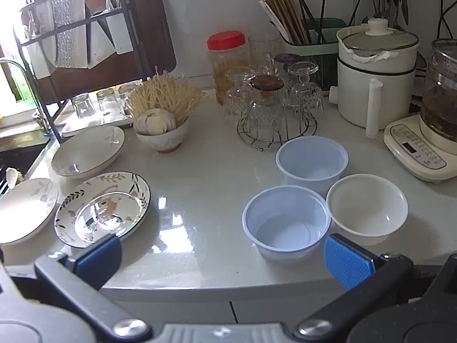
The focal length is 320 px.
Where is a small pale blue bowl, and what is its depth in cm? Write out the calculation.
Position in the image: (309, 161)
Edges: (277, 151), (342, 173)
Apparent size = sqrt((342 - 277)**2 + (173 - 151)**2) = 69 px
True size ~ 11.6 cm
Distance from the camera = focal length * true size / apparent size = 320 * 11.6 / 69 = 53.8 cm
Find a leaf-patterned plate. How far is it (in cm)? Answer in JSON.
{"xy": [113, 202], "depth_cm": 54.3}
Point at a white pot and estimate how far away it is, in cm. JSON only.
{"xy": [354, 106], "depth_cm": 60.0}
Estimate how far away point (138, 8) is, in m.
0.67
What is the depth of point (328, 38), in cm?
68.0
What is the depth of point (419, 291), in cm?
7.7
